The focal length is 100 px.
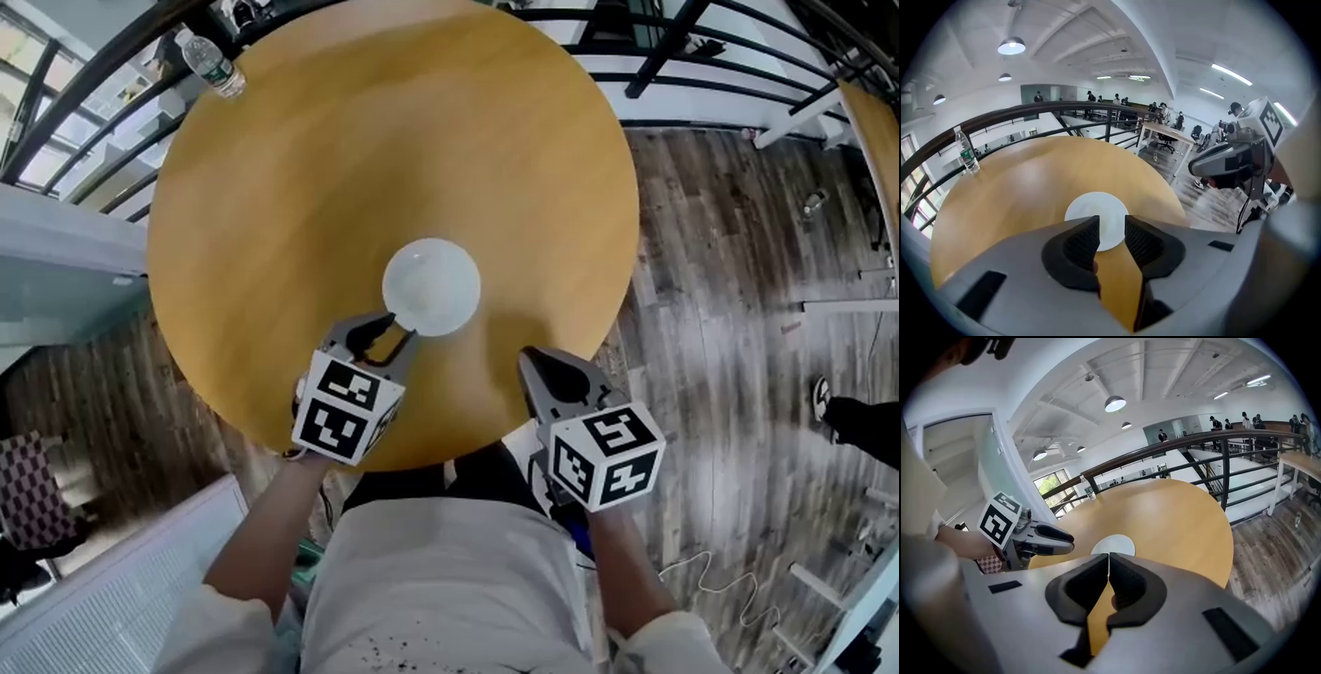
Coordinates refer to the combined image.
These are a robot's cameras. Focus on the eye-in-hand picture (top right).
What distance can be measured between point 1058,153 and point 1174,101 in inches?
257.04

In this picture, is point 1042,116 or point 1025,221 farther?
point 1042,116

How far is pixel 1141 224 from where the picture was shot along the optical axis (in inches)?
2.90

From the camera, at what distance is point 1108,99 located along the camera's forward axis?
5.979 meters

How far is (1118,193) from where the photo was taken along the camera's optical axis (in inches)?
11.70

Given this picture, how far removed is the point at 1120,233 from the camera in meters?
0.192

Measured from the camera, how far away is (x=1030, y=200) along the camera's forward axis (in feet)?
0.737

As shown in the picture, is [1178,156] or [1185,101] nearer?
[1178,156]

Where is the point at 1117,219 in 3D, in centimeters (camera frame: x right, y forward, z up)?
(1.5, 21.9, -12.7)

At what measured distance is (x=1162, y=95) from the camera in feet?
14.925

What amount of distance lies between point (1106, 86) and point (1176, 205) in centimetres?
769.1

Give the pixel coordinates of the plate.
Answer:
(1096, 213)

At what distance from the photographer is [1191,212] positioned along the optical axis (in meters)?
1.155

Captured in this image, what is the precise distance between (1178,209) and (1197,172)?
20.7 cm

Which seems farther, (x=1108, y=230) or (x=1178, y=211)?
(x=1178, y=211)

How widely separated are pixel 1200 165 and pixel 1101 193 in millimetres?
244

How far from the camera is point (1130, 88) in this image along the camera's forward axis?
5092mm

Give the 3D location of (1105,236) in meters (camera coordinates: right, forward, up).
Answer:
(-0.010, 0.185, -0.148)
